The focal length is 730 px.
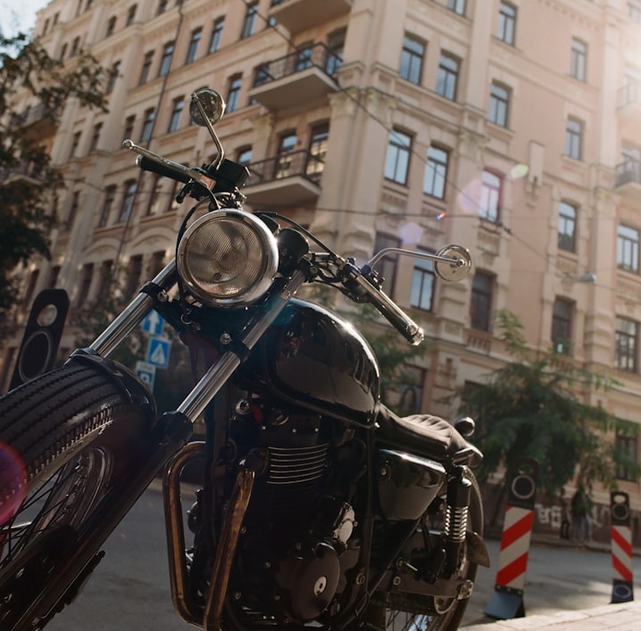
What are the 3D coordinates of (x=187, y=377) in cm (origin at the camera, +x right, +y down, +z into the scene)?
(-307, 141, 1684)

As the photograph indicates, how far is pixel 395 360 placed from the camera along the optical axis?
16.4 m

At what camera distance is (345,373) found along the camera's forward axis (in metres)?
2.31

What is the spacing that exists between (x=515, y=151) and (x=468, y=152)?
2242mm

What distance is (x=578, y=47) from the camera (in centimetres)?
2483

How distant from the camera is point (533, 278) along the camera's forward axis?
2203 cm

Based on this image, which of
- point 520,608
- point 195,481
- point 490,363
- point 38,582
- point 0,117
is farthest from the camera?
point 0,117

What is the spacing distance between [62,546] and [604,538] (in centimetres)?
2248

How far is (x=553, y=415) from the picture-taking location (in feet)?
52.9

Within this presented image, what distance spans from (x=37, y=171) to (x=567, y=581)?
22391mm

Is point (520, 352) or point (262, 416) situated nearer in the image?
point (262, 416)

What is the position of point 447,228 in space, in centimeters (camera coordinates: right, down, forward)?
(355, -245, 2022)

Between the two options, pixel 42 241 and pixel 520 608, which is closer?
pixel 520 608

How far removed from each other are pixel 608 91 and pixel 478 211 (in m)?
7.99

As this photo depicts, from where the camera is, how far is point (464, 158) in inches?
823

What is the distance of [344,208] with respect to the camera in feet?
61.6

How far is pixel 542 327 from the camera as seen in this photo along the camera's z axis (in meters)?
21.9

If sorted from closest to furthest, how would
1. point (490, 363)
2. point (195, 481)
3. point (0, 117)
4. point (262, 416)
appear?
1. point (262, 416)
2. point (195, 481)
3. point (490, 363)
4. point (0, 117)

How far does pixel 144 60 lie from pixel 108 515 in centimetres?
3093

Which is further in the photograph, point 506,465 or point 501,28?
point 501,28

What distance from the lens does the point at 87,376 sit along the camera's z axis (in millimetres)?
1762

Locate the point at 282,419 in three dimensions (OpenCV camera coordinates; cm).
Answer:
(-11, 31, 217)

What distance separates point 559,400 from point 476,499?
1403cm
